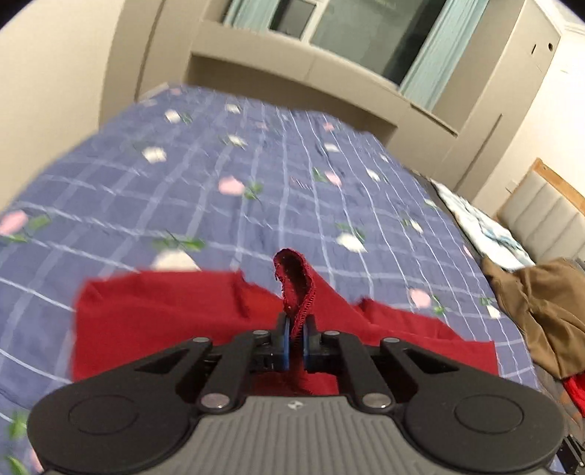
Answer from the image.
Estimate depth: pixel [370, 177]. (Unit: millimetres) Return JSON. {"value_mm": 758}
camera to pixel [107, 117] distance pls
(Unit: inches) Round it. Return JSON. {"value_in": 53}
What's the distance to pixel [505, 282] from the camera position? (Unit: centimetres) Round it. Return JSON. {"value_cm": 51}
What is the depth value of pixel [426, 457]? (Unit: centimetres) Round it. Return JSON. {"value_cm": 4}
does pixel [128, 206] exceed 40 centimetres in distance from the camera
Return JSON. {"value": false}
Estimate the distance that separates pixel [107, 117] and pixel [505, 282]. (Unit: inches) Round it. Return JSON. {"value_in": 82}
